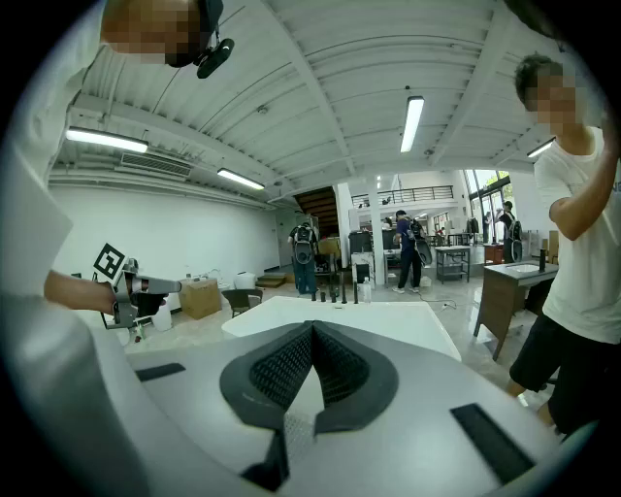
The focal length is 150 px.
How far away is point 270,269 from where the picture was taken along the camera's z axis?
5.24 metres

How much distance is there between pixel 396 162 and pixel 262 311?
4.17m

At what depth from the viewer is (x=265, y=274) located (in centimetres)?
489.4

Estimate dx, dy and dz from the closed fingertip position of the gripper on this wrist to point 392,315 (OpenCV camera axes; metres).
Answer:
(0.632, 0.493, 0.909)

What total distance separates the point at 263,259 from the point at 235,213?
1837mm

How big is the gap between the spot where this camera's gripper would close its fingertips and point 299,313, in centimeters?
138.5

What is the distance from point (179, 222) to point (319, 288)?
142.43 inches

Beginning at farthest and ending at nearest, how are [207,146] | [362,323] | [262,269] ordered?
[262,269] > [207,146] > [362,323]

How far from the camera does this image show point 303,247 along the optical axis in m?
3.05

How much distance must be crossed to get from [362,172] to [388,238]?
179.4 centimetres

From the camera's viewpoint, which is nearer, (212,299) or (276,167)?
(212,299)

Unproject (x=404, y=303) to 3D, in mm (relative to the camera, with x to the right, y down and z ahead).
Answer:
(741, 462, 1044)

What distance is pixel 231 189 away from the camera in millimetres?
3591

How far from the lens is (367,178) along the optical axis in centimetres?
338.8

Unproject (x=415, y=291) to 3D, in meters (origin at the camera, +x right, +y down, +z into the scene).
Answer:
(2.031, 0.890, 2.500)

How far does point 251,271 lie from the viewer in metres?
4.40

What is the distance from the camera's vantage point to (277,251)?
5.73 m

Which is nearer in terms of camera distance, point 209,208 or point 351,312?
point 351,312

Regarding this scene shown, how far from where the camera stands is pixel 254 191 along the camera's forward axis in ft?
13.02

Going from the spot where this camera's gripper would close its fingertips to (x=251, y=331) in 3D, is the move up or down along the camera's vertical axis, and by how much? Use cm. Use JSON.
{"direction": "down", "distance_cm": 65.8}

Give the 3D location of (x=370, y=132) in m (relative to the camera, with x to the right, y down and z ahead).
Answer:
(0.998, -2.011, 2.098)

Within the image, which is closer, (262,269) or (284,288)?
(284,288)

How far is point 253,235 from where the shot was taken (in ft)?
15.07

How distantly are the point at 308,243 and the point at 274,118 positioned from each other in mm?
2277

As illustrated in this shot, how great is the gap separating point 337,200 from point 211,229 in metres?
3.42

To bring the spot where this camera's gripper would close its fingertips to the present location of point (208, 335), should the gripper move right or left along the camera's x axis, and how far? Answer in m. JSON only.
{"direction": "left", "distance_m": 1.462}

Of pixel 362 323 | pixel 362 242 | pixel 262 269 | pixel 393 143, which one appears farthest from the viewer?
pixel 262 269
